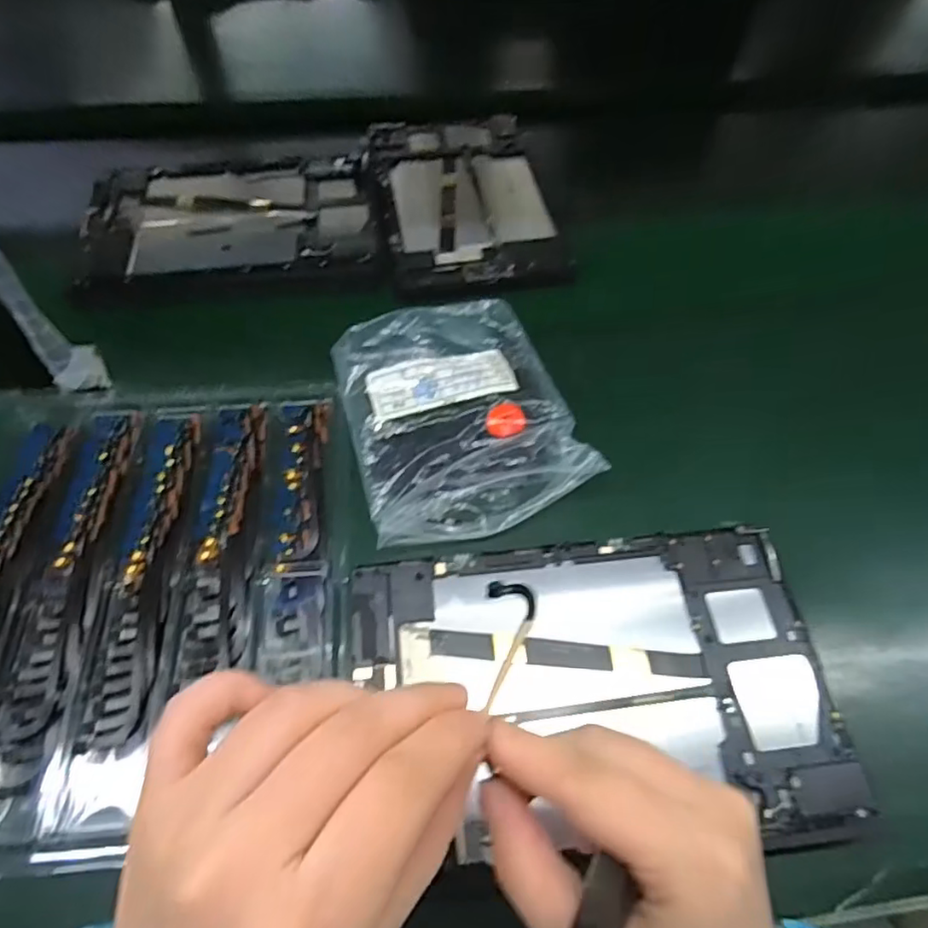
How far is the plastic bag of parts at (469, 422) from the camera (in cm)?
38.8
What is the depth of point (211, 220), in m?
0.476
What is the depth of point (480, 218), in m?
0.511
